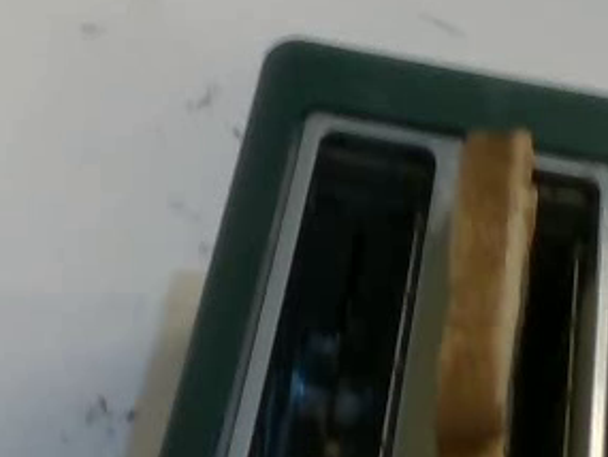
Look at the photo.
How far back from the lens is the spot at x=1, y=60 (mm)? Tell me briefly.
595 mm, roughly.
Camera distance of the spot at x=504, y=374 (mm)? Tell me briefly.
About 277 mm from the camera.
Report the depth value at the spot at x=233, y=122. (Unit: mm) Tell me briefly.
It's about 584 mm away.
The spot at x=508, y=278 is how far from the camera (mm)? Tell me briefly.
It's roughly 281 mm from the lens.
In terms of distance from the camera, does the spot at x=481, y=84 exceed the spot at x=587, y=445?
yep
So is the spot at x=257, y=193 further from the camera than 300 mm, would you say?
yep
how far the spot at x=481, y=84 from the spot at x=587, y=445
(Unit: mm) Tell me briefly.
approx 117 mm
Estimate the true distance between the spot at x=233, y=122 and the spot at x=504, y=374. (Unit: mm) Tell me briefly.
Best guess: 326 mm.
